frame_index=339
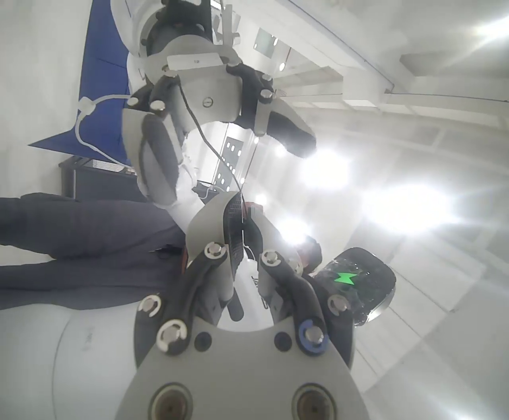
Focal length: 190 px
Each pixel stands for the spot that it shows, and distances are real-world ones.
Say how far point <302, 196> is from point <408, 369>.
Roughly 4.89m

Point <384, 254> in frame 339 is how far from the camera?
Roughly 4.68m

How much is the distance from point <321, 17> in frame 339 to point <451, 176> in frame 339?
Roughly 4.16m

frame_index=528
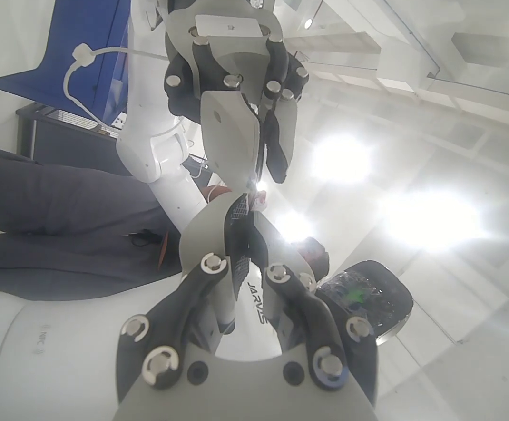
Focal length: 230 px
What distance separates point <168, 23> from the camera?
Roughly 0.13m

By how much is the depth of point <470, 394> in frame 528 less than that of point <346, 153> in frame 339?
2.37m

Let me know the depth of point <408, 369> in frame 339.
Roughly 3.71m

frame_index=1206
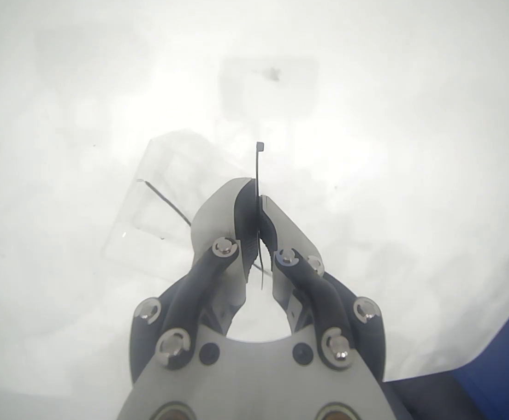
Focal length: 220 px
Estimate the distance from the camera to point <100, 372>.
Roughly 0.27m

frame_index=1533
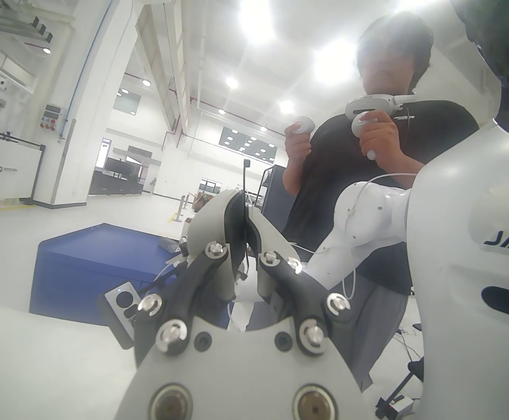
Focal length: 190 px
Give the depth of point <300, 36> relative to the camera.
Roughly 4.02m

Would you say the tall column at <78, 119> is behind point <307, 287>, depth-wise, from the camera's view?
Yes

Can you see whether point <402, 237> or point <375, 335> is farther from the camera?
Point <375, 335>

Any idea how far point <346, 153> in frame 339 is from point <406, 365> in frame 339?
Roughly 5.34m

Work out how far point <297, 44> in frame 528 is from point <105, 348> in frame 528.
Roughly 8.15m

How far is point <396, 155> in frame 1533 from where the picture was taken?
Roughly 0.41m

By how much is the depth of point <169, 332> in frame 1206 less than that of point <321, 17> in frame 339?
3.34m

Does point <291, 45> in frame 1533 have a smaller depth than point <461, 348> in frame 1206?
No

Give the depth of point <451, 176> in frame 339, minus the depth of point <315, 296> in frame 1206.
3.63m

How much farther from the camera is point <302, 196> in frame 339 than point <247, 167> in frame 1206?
5.97m

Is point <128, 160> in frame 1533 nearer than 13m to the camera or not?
Yes

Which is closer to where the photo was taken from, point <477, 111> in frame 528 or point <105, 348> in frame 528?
Point <105, 348> in frame 528

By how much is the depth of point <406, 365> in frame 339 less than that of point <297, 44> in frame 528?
2.77m

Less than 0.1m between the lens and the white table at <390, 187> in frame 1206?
No

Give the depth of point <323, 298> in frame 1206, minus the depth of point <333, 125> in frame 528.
-6.09m

